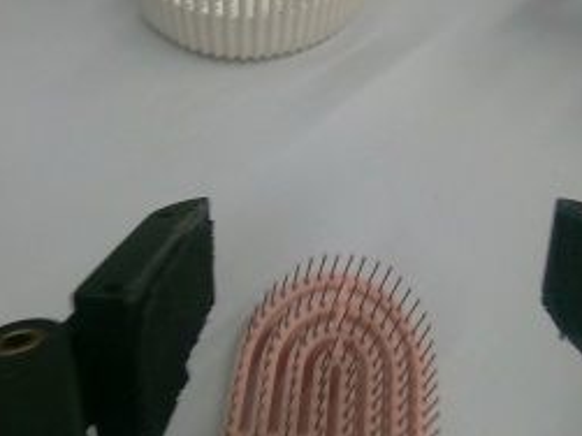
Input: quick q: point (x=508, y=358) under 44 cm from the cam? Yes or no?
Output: Yes
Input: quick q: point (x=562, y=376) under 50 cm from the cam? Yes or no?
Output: Yes
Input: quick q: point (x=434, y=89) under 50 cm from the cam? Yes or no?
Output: Yes
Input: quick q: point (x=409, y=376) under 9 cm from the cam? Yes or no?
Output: No
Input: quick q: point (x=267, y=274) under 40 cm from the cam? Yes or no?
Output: Yes
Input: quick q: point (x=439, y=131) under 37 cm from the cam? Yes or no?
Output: Yes
